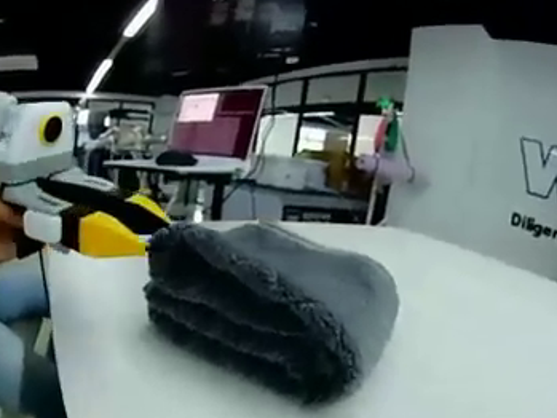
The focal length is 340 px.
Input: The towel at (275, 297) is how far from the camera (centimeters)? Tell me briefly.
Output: Along the camera's viewing axis, the towel at (275, 297) is 18.9 cm out.
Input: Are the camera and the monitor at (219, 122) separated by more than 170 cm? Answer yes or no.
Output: no
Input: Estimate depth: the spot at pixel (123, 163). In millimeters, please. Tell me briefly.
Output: The spot at pixel (123, 163) has a depth from the camera of 849 mm.
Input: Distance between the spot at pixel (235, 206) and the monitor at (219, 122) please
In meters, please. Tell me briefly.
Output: Straight-line distance, the spot at pixel (235, 206) to the monitor at (219, 122): 1.727 m.
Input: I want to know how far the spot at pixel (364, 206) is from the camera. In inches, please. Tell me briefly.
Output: Along the camera's viewing axis, the spot at pixel (364, 206) is 113.8 in out.
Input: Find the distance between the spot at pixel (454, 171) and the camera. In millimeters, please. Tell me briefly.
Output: The spot at pixel (454, 171) sits 2551 mm from the camera.
